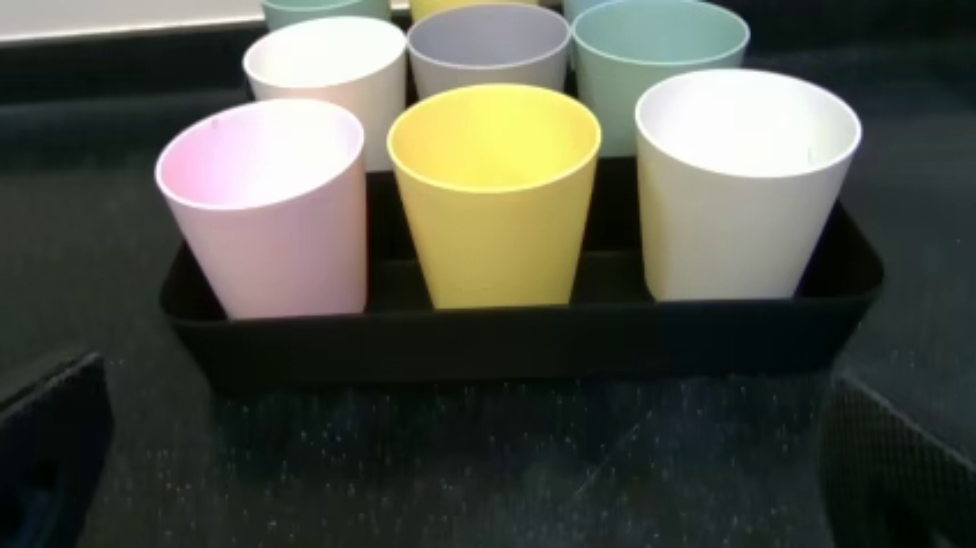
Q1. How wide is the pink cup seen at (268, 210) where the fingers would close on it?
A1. 0.066 metres

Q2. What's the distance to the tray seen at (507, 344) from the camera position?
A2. 0.273 metres

